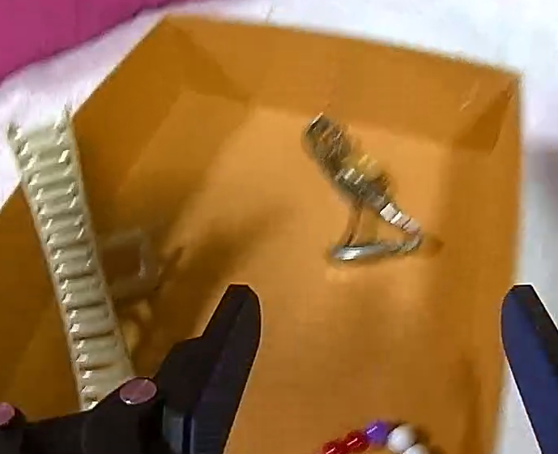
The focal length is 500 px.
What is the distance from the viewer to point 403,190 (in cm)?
24.5

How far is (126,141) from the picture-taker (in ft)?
0.840

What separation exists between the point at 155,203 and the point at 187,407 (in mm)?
184

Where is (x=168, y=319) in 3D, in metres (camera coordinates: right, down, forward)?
(-0.049, 0.040, 0.212)

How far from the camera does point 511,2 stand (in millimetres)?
405

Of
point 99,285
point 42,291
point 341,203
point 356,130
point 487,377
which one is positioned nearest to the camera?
point 487,377

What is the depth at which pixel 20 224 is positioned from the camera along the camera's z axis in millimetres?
194

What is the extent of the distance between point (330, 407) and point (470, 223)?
113 mm

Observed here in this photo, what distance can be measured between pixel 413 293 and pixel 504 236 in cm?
5.2

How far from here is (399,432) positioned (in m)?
0.172

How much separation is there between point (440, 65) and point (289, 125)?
9.2 centimetres

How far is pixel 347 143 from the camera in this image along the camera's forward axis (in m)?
0.256

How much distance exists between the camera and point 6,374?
19.6cm

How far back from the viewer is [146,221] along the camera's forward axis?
243 millimetres

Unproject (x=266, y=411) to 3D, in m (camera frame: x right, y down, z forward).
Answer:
(-0.007, 0.072, 0.187)

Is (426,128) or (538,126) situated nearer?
(426,128)

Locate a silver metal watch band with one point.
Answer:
(357, 203)
